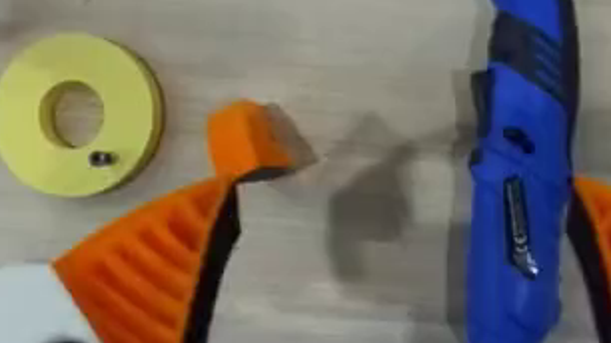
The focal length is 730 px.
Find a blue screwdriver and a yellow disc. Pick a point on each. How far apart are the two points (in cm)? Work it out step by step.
Blue screwdriver: at (528, 80), depth ≈ 36.4 cm
Yellow disc: at (66, 60), depth ≈ 39.5 cm
Difference in the image plane ≈ 24.4 cm
Depth difference = 39.5 − 36.4 = 3.1 cm
Distance = √(difference in the image plane² + depth difference²) = √(24.4² + 3.1²) = 24.6 cm
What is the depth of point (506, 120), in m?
0.365
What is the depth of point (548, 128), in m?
0.363
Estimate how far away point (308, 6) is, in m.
0.406
